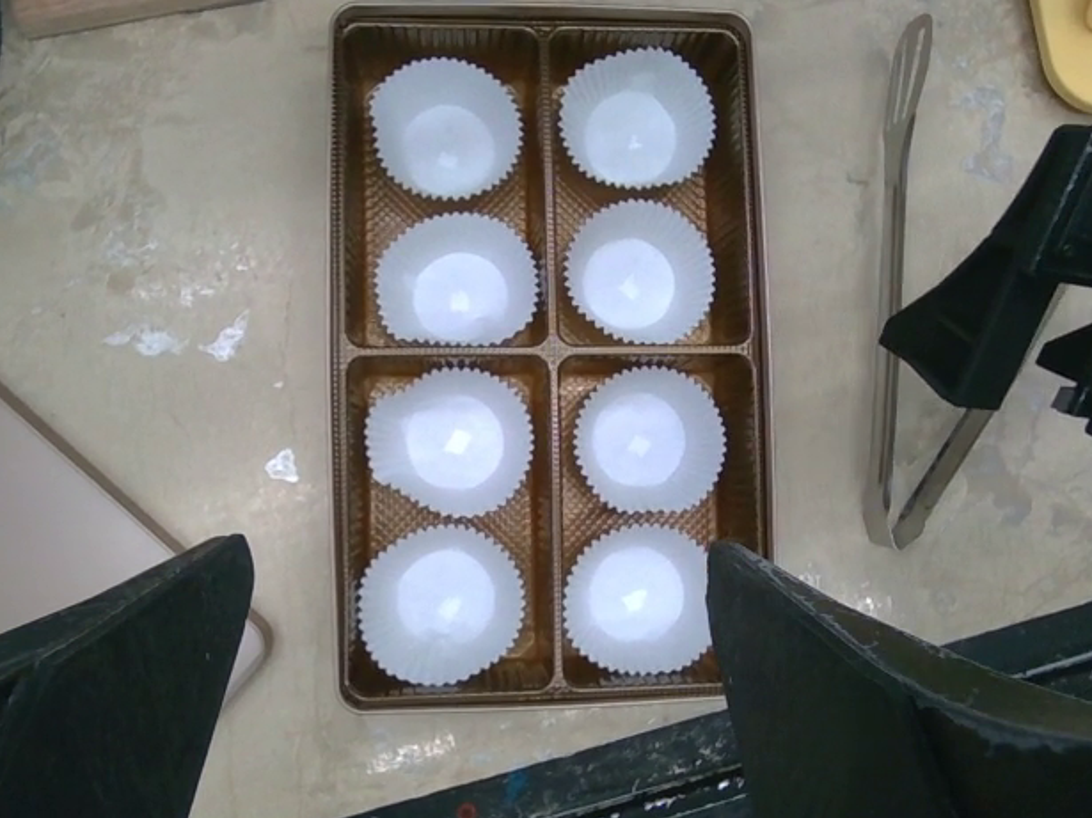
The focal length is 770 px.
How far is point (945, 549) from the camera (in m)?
0.411
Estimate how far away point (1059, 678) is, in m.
0.411
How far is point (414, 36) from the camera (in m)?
0.363
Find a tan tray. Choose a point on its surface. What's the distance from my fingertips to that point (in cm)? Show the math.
Where the fingertips would meet: pixel (475, 556), depth ≈ 14.8 cm
Tan tray: pixel (533, 43), depth ≈ 36.3 cm
Ahead = object depth - fingertip depth = 36.3 - 14.8 = 21.5 cm
Right of the fingertips ≈ 1.7 cm
Down from the fingertips ≈ -20.8 cm
Straight-line distance = √(ahead² + right² + down²) = √(21.5² + 1.7² + (-20.8)²) = 30.0 cm
